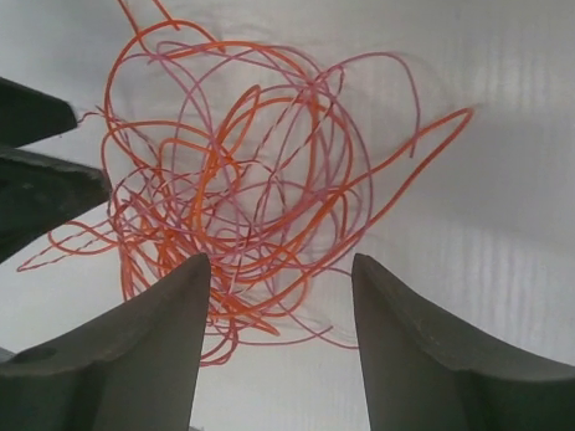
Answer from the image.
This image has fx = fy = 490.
Q: how far away is the spot at pixel column 298, row 213 from the camera in this shot
A: 239 mm
B: 414 mm
A: A
Q: Which is the closer of the two, the spot at pixel column 440, row 178 or the spot at pixel column 481, row 338?
A: the spot at pixel column 481, row 338
B: the spot at pixel column 440, row 178
A: A
Q: how far away is the spot at pixel column 322, row 350 from the camera in this shot
A: 416 mm
B: 685 mm
C: 252 mm
A: C
Q: What's the depth of the spot at pixel column 14, row 181 in this frame?
A: 160 mm
B: 300 mm
C: 85 mm
A: A
Q: Does the spot at pixel column 399, row 353 appear deeper in the image than the spot at pixel column 298, row 292?
A: No
B: Yes
A: A
